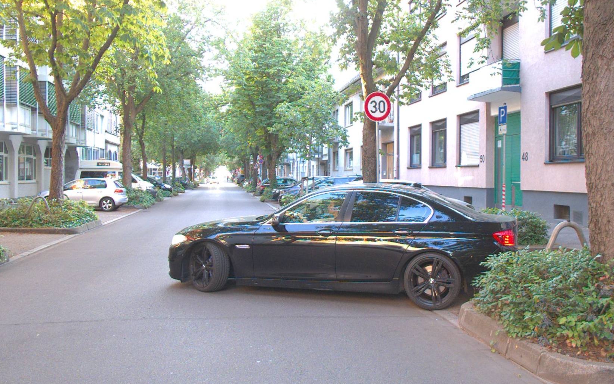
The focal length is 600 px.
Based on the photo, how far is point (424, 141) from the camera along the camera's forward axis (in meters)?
27.7

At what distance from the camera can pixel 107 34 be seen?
1995cm

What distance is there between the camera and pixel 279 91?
1394 inches

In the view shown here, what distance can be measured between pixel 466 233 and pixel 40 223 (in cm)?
1354

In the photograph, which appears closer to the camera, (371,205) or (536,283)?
(536,283)

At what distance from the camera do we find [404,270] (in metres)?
7.43

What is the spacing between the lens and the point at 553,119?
17095 millimetres

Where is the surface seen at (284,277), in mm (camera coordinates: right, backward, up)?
(-293, -7779, -1044)

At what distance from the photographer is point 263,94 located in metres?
37.8

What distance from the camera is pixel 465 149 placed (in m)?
23.4

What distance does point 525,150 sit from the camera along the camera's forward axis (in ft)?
60.2

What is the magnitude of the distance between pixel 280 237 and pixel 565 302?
11.8ft

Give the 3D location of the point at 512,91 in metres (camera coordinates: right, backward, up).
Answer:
(6.33, -18.51, 2.96)

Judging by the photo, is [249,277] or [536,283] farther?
[249,277]

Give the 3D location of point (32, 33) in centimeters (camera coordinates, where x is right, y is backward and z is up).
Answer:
(-813, -1767, 445)

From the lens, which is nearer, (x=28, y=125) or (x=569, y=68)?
(x=569, y=68)

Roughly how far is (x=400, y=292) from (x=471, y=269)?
0.88 meters

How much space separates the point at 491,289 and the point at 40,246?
11.1 m

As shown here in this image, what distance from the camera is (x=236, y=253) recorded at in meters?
7.91

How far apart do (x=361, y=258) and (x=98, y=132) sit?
48.6 meters

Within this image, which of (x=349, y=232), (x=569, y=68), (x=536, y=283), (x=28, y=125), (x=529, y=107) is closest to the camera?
(x=536, y=283)

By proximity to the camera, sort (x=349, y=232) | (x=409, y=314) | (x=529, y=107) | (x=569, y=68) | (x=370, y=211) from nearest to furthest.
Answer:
1. (x=409, y=314)
2. (x=349, y=232)
3. (x=370, y=211)
4. (x=569, y=68)
5. (x=529, y=107)

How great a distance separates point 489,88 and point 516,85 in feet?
3.52
